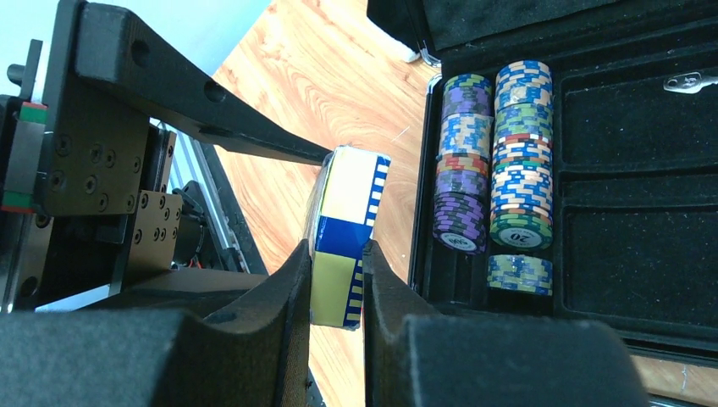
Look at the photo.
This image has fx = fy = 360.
Input: How far from the camera would you say pixel (574, 113) is?
(a) 0.273 m
(b) 0.527 m
Output: (a)
Input: Estimate the true distance between pixel (173, 233) and pixel (559, 130).
(a) 0.156 m
(b) 0.258 m
Output: (b)
Input: does pixel (353, 86) sit further than 0.9 m away from the lens
(a) Yes
(b) No
Output: (b)
Input: Could you estimate how far pixel (559, 130) is from the camera?
(a) 0.258 m
(b) 0.535 m
(c) 1.107 m
Output: (a)
Input: Give the depth of pixel (173, 233) relative to the camera.
(a) 0.087 m
(b) 0.186 m
Output: (b)
Input: Tell me how much more distant pixel (621, 206) is than pixel (385, 264).
(a) 0.116 m
(b) 0.063 m
(c) 0.034 m
(d) 0.018 m
Output: (a)
